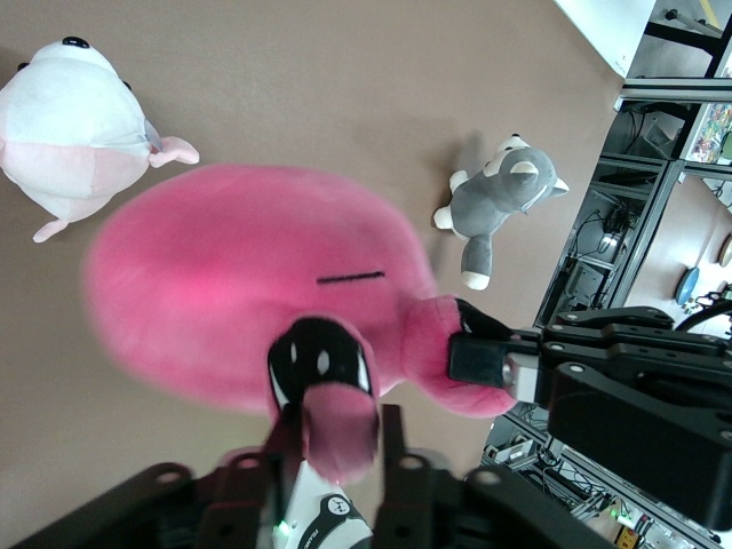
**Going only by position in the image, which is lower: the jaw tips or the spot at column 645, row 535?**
The spot at column 645, row 535 is lower in the image.

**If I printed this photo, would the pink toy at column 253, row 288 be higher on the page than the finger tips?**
Yes.

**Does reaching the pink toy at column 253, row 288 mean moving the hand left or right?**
The pink toy at column 253, row 288? left.

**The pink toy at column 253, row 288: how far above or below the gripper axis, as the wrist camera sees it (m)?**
0.055 metres up relative to the gripper axis.

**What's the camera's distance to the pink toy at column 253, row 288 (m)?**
About 0.201 metres.

